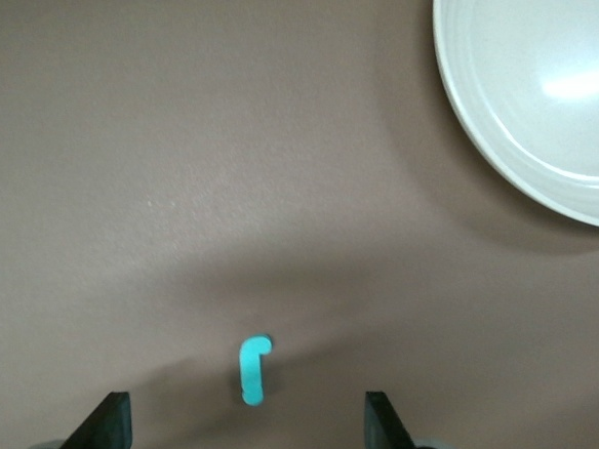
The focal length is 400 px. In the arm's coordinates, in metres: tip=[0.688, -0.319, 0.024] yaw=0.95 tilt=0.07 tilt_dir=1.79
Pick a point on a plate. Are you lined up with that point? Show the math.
Plate: pixel (518, 62)
Spot straight below the gripper: (250, 378)
Error right in the picture: about 0.140 m
Error up in the picture: about 0.154 m
Picture right, in the arm's axes = (cos(yaw), sin(yaw)) = (cos(0.95), sin(0.95)) = (0.582, 0.813)
Picture up, in the arm's axes = (-sin(yaw), cos(yaw)) = (-0.813, 0.582)
Move = error right * picture right + error up * picture up = 0.140 * (0.582, 0.813) + 0.154 * (-0.813, 0.582) = (-0.044, 0.203) m
New position = tip + move = (0.688, -0.319) + (-0.044, 0.203) = (0.644, -0.116) m
Length of the move = sqrt((-0.044)^2 + 0.203^2) = 0.208 m
Lined up (within 0.02 m)? 0.208 >= 0.02, so no
